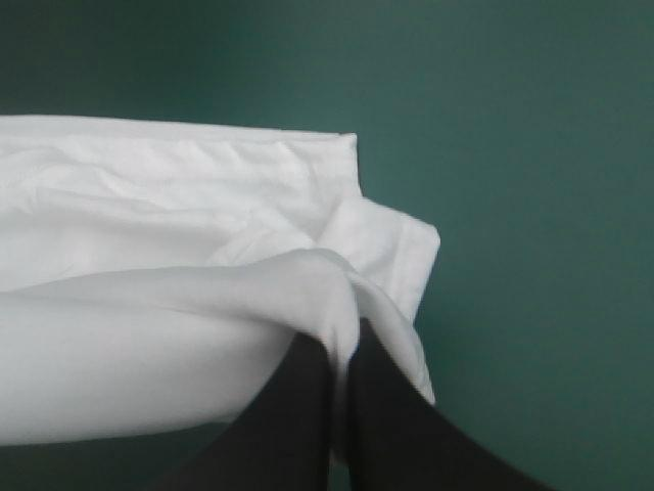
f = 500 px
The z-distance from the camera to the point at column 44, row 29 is 271 millimeters.
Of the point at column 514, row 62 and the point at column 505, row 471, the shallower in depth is the point at column 505, row 471.
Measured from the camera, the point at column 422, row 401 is 82 millimeters away.
